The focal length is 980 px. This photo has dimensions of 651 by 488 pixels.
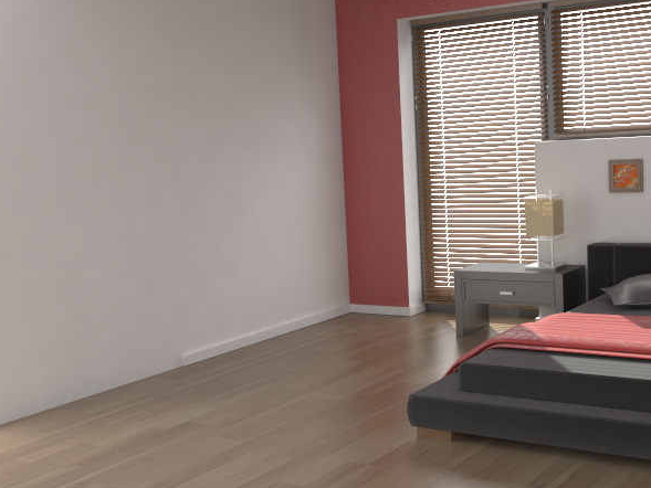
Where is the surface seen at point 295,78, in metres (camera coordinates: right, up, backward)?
(-0.21, 1.14, -6.73)

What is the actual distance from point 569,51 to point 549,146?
0.69m

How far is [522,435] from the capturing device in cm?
395

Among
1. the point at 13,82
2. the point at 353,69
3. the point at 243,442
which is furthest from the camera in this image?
the point at 353,69

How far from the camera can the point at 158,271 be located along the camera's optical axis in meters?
5.61

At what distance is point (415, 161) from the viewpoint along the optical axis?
7138mm

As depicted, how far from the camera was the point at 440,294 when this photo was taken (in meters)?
7.15

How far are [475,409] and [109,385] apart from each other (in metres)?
2.18

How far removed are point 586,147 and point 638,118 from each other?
0.43 meters

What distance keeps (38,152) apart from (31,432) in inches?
54.6

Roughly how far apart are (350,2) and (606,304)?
2.94 metres

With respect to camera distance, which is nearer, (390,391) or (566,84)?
(390,391)

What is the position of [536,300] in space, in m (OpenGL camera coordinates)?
(1.27, -0.34, -6.00)

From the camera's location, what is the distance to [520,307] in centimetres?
681

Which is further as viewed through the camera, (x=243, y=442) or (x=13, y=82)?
(x=13, y=82)

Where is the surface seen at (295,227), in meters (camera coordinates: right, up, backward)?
(-0.21, 0.11, -6.76)

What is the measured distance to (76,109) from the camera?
16.6 feet

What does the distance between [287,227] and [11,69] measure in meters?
2.47

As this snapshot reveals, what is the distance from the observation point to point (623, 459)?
3851mm

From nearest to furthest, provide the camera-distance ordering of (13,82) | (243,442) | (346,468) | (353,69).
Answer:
(346,468) < (243,442) < (13,82) < (353,69)

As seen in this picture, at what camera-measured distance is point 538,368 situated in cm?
408

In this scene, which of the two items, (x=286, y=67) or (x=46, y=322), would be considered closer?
(x=46, y=322)

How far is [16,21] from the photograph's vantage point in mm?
4724
